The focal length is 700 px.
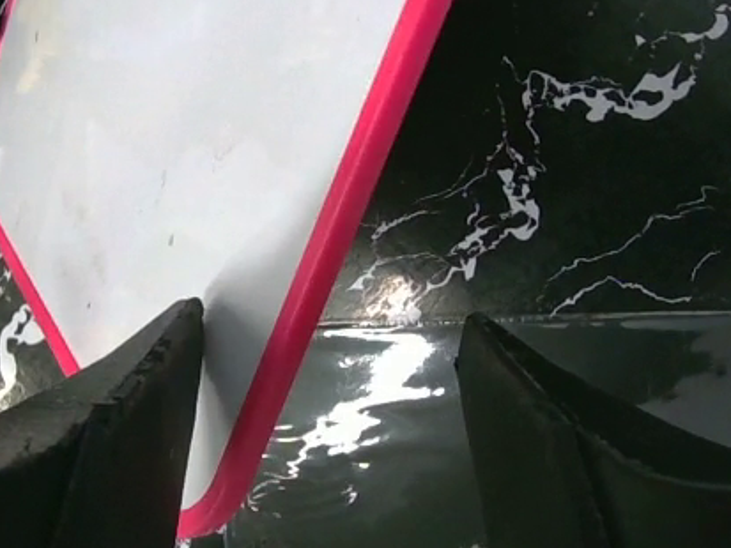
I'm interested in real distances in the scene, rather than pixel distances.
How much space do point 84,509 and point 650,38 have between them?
10.71 inches

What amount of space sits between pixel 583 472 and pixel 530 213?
22.9 cm

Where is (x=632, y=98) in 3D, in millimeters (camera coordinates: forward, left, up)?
(280, -108, 71)

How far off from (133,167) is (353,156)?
0.09 meters

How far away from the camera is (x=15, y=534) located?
6.5cm

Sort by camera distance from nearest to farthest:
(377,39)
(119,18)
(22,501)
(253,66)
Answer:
(22,501), (377,39), (253,66), (119,18)

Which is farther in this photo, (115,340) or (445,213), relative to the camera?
(445,213)

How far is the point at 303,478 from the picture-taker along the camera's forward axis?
33.7cm

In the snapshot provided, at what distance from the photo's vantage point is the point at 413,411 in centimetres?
32.0

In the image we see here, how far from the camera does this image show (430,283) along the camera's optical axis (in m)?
0.31

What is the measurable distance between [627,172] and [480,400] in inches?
7.33

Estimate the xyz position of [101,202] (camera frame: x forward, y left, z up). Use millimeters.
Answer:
(208, 81, 22)

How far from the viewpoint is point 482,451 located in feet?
0.43

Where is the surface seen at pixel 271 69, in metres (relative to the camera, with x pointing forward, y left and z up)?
(0.153, 0.021, 0.046)

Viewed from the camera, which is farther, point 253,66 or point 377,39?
point 253,66

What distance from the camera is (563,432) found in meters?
0.09

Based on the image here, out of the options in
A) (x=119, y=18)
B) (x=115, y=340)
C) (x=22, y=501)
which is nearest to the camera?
(x=22, y=501)

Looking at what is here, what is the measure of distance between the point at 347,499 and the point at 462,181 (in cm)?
15.8

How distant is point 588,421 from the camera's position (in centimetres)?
8.8

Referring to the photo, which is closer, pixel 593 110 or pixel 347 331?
pixel 593 110

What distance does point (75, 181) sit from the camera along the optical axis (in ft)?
0.74

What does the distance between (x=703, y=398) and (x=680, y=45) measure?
5.63 inches

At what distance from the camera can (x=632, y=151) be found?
0.929 ft
